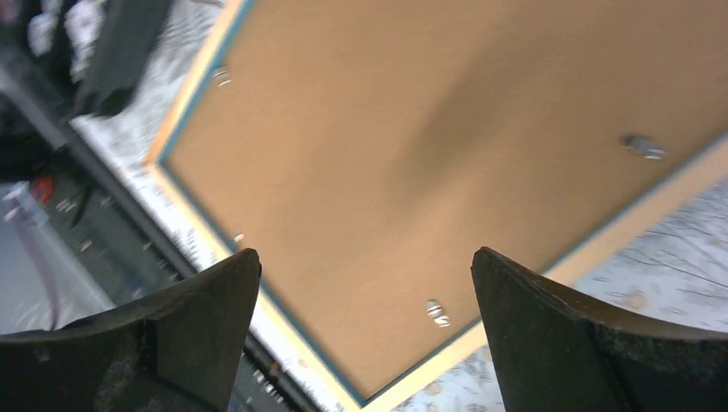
Query: Tell me the distance between the camera and point <192, 263>. Measure in centimeters. Roughly is fine.
Result: 40
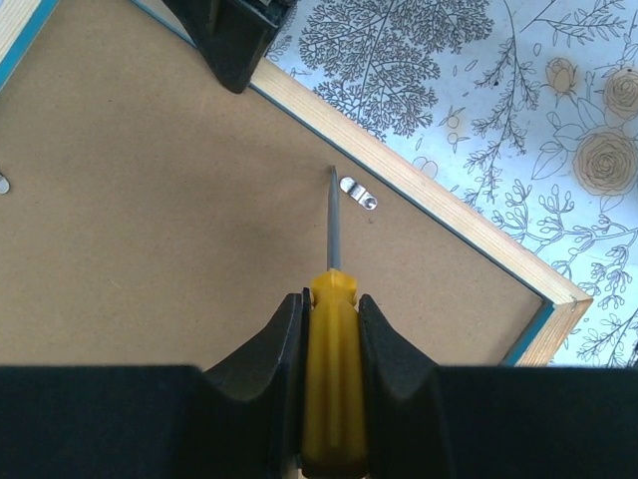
Query: Tell me the distance between the camera and point <447, 457>. Measure in centimeters. Roughly is fine.
Result: 3
